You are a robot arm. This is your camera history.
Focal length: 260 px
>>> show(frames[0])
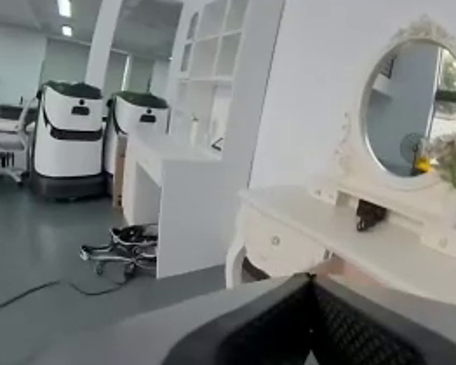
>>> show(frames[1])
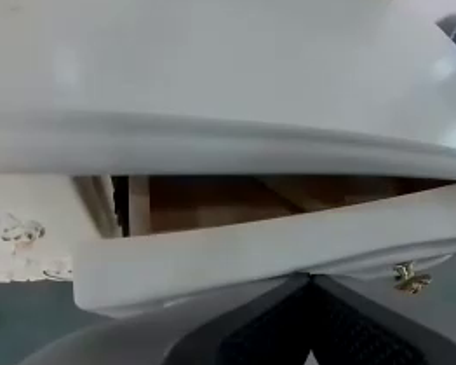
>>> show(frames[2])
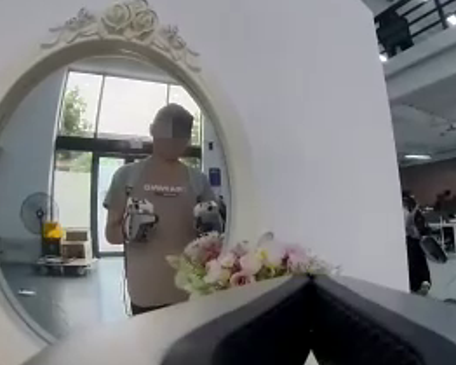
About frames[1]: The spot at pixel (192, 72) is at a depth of 0.08 meters.
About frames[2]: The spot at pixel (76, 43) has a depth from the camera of 0.43 meters.
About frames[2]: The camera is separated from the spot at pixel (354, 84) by 0.76 meters.
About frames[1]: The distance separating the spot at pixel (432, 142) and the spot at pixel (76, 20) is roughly 0.18 meters.
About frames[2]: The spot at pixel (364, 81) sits 0.79 meters from the camera.
